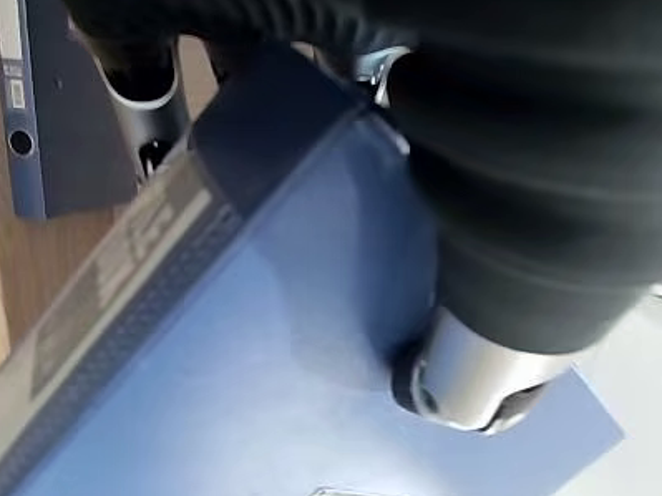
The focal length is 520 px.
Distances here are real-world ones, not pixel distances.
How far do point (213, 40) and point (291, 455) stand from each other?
7.9 cm

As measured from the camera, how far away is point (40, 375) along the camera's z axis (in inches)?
3.53

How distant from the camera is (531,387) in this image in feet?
0.274

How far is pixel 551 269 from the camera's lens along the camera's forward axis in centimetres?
6.3

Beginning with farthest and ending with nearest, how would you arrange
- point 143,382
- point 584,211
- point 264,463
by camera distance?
point 264,463 > point 143,382 > point 584,211

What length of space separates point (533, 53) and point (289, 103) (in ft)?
0.147

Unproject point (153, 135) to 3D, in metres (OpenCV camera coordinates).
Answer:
(-0.044, -0.027, 0.133)

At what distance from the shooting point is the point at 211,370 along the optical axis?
0.276 feet

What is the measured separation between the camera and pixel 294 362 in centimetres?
9.0

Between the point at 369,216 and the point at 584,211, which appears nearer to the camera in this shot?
the point at 584,211

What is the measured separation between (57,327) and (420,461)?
0.294ft

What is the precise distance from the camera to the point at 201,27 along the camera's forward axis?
0.086m

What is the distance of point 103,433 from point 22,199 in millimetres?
513

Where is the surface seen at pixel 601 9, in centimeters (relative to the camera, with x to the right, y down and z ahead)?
(2.1, -1.8, 4.6)

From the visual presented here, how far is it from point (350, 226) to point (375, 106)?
17 mm

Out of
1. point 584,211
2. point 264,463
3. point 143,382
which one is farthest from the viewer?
point 264,463

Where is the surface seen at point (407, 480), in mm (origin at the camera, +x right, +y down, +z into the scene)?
(20, 60, 128)

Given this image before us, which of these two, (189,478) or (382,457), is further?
(382,457)

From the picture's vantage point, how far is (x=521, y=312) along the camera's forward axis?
0.071 m

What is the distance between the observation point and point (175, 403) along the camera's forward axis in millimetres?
84

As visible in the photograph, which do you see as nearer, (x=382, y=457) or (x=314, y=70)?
(x=314, y=70)

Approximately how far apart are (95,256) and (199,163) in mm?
32

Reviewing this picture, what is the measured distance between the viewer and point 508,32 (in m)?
0.051
